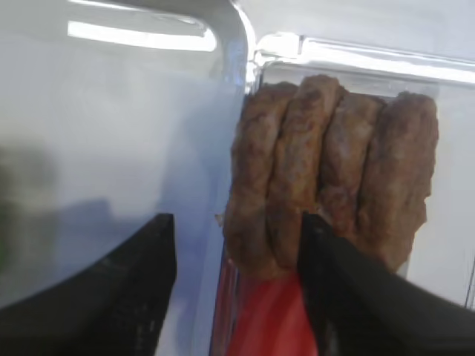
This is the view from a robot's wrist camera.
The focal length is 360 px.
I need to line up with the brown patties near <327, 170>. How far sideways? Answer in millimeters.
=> right: 36
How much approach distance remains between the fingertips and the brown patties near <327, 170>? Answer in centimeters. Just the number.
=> 3.5
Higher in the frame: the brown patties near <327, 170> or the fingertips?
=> the brown patties near <327, 170>
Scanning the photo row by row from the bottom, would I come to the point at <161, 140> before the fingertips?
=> no
